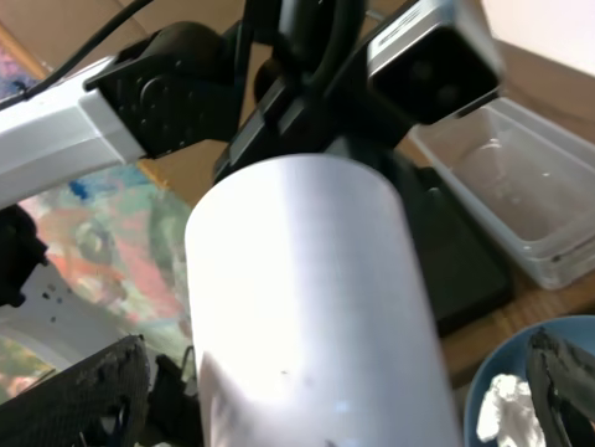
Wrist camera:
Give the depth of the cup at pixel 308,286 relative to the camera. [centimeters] 9.1
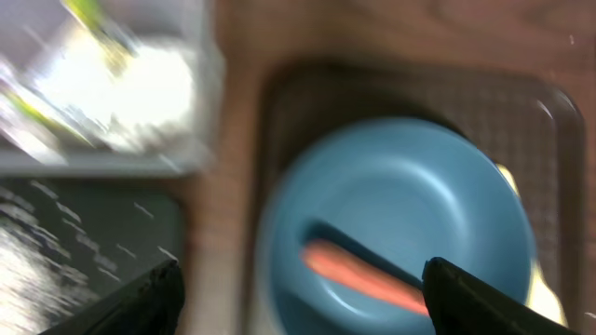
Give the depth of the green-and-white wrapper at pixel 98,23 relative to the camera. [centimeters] 20.0
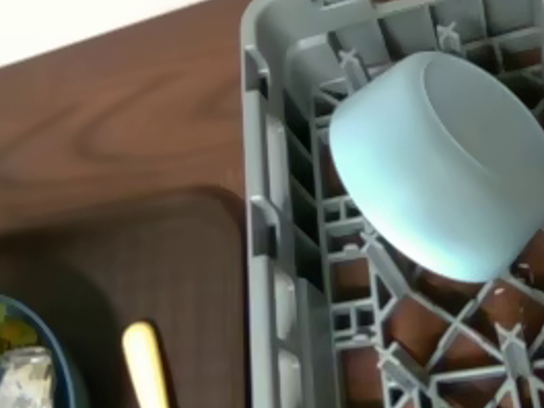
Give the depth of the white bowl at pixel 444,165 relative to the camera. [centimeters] 29.4
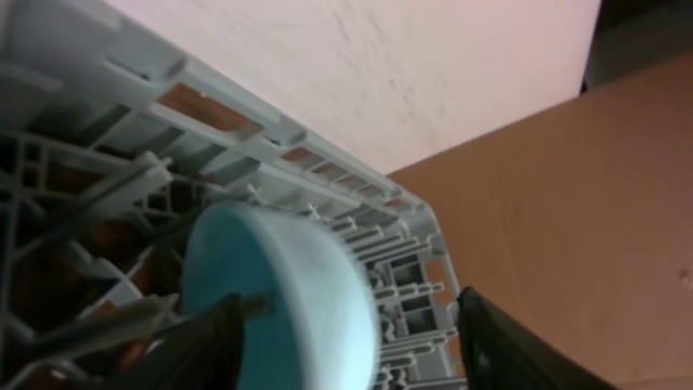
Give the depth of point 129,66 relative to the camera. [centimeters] 15.4
